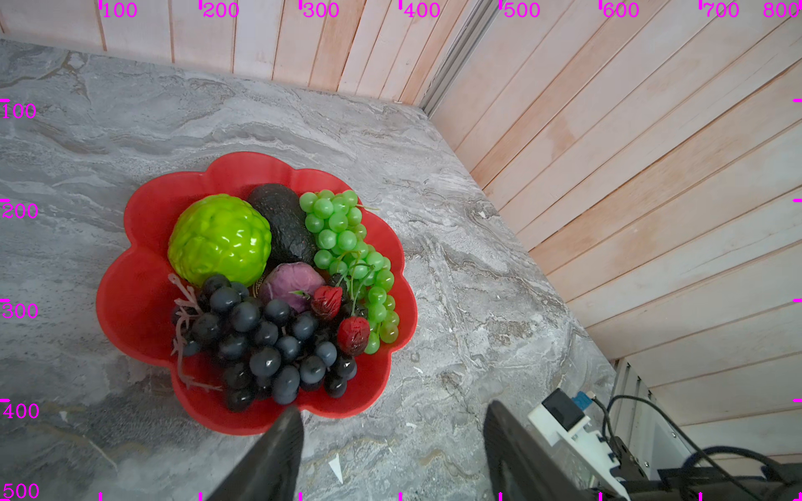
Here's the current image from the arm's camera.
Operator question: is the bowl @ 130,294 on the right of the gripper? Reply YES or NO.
NO
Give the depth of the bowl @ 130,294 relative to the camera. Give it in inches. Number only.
7.5
